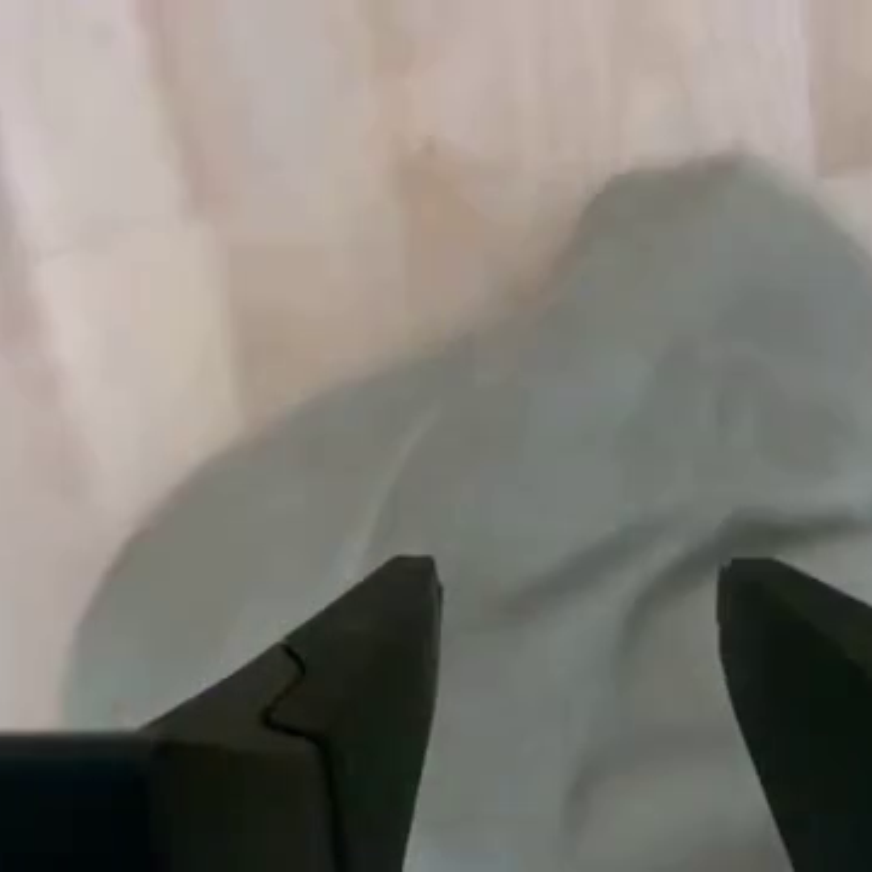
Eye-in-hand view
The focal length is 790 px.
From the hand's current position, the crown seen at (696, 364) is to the right.
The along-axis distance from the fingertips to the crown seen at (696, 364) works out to 2.8 in.
